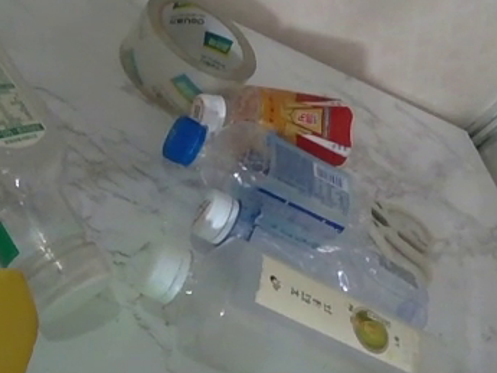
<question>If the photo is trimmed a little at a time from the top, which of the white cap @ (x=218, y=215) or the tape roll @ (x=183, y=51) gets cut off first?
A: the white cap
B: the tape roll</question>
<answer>B: the tape roll</answer>
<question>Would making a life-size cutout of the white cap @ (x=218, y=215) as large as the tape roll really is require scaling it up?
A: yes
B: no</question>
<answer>A: yes</answer>
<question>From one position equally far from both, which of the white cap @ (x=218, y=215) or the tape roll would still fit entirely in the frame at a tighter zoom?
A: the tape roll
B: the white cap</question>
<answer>B: the white cap</answer>
